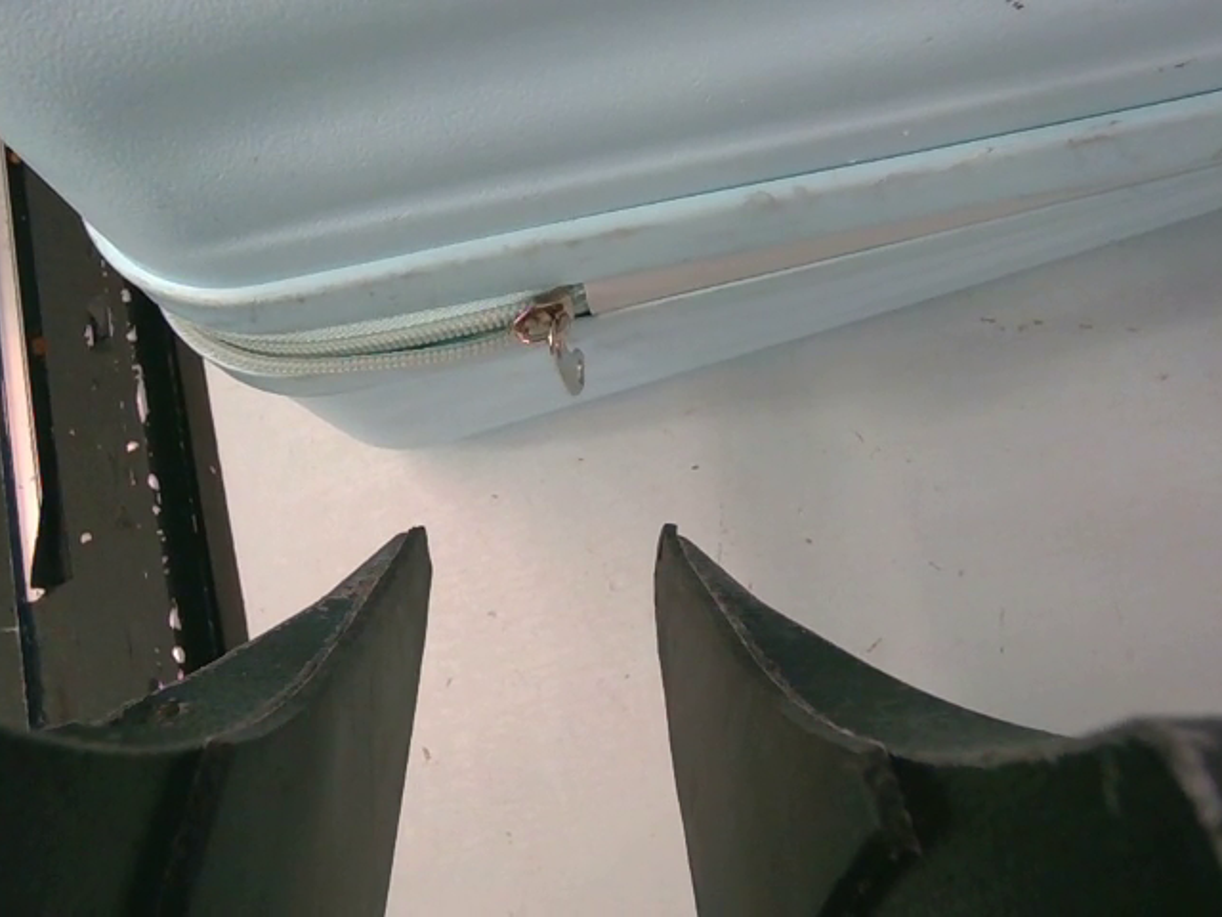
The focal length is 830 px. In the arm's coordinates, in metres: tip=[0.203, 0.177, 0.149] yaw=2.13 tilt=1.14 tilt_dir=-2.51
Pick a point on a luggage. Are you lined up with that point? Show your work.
Luggage: at (470, 211)
Going straight down, the gripper lands at: (596, 603)
Offset right in the picture ~ -0.009 m
Offset up in the picture ~ 0.057 m
Picture right, in the arm's axes = (cos(yaw), sin(yaw)) = (cos(2.13), sin(2.13)) = (-0.531, 0.848)
Picture up, in the arm's axes = (-sin(yaw), cos(yaw)) = (-0.848, -0.531)
Move = offset right * picture right + offset up * picture up = -0.009 * (-0.531, 0.848) + 0.057 * (-0.848, -0.531) = (-0.044, -0.038) m
Goal = tip + move = (0.203, 0.177) + (-0.044, -0.038) = (0.159, 0.139) m
Length of the move = sqrt((-0.044)**2 + (-0.038)**2) = 0.058 m
Lined up (within 0.02 m)? 0.058 >= 0.02, so no
